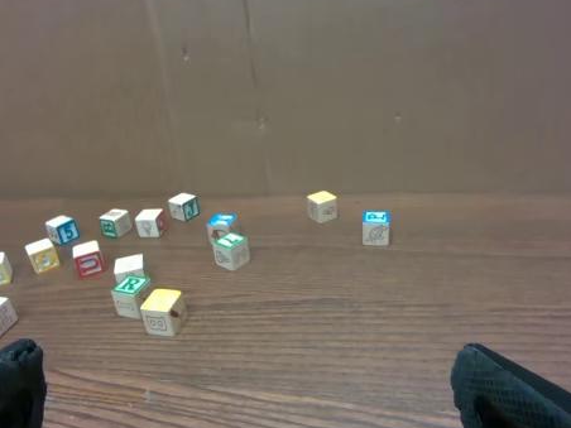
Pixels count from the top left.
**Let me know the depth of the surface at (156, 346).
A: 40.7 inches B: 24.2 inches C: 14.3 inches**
C

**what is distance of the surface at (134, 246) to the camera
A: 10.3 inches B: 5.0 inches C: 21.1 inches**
C

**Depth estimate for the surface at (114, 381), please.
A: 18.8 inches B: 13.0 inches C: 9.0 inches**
B

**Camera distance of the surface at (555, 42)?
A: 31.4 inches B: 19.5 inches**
B

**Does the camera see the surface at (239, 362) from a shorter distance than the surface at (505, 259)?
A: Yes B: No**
A

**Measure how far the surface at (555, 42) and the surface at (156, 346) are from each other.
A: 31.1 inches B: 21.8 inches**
B

